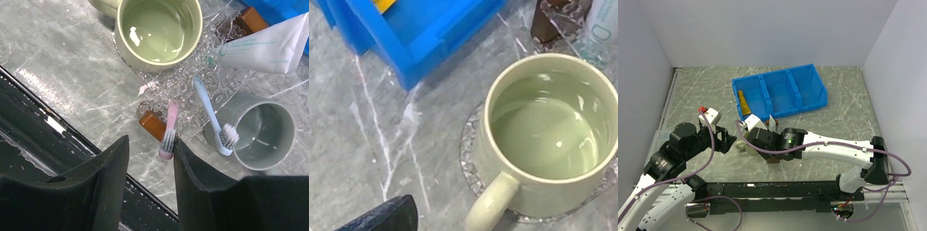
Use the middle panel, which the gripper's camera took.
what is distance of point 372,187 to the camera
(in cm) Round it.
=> Its depth is about 39 cm.
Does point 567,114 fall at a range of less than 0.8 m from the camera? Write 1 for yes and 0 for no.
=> 1
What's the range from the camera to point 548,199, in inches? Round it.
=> About 13 in from the camera.
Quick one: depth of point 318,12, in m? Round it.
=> It's about 0.45 m away.
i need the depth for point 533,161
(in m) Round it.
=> Maybe 0.39 m.
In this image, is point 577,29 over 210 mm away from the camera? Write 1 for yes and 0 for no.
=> 1
